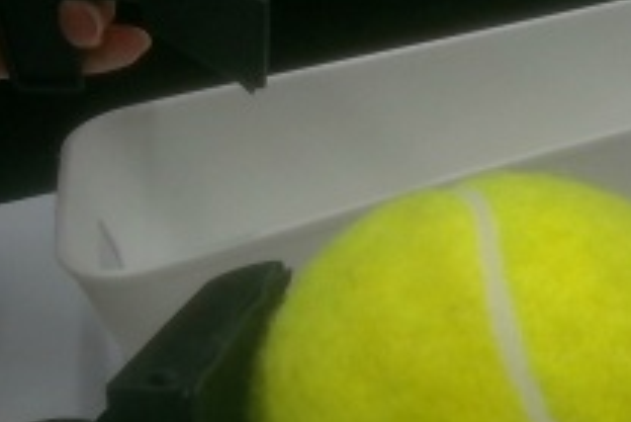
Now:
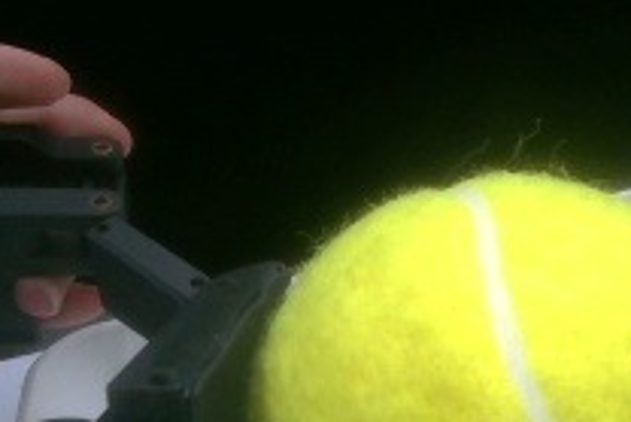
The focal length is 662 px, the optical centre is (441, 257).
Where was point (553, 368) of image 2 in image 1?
moved
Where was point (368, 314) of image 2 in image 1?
moved
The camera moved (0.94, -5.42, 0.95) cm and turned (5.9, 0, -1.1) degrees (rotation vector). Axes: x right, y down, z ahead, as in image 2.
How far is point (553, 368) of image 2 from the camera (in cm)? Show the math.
Match in image 1: it moved, so can't triangulate
Estimated depth ≈ 6.3 cm
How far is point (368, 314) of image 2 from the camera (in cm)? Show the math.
Match in image 1: it moved, so can't triangulate
Estimated depth ≈ 6.9 cm
